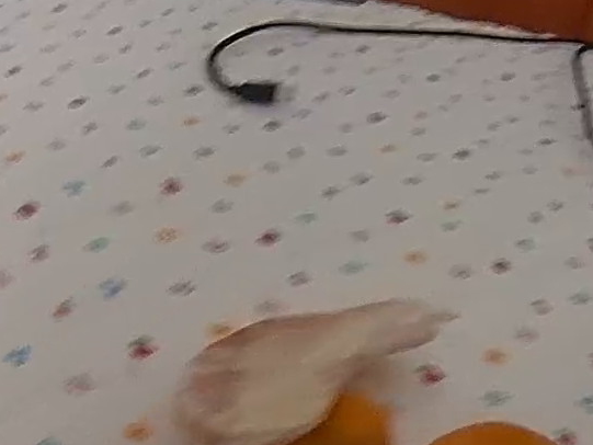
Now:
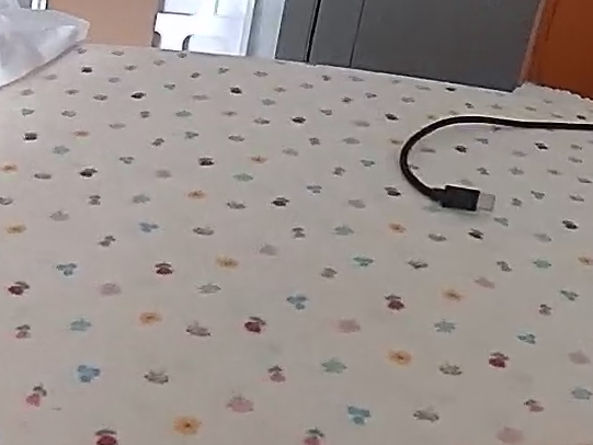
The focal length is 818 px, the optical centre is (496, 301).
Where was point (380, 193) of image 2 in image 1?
[182, 91]
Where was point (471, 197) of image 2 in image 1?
[269, 90]
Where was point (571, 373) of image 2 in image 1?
[348, 249]
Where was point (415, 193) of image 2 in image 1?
[217, 90]
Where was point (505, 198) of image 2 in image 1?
[311, 93]
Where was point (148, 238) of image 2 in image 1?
out of view
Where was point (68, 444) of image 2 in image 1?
out of view
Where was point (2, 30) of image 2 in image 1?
out of view
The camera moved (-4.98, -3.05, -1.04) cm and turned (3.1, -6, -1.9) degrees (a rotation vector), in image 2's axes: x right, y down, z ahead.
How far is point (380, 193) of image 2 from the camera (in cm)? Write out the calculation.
In image 1: (182, 91)
Lens distortion: too large to triangulate
Depth by eye ≈ 37.3 cm
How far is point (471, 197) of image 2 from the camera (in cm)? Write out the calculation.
In image 1: (269, 90)
Lens distortion: too large to triangulate
Depth by eye ≈ 37.6 cm
